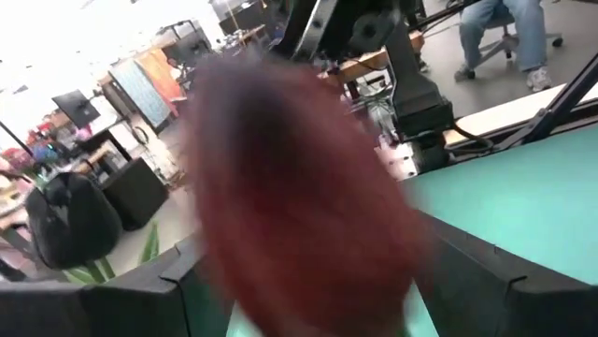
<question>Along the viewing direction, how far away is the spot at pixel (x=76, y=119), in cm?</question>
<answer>346.7 cm.</answer>
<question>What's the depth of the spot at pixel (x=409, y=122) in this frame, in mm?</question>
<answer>463 mm.</answer>
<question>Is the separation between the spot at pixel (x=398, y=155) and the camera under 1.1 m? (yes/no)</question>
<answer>Yes.</answer>
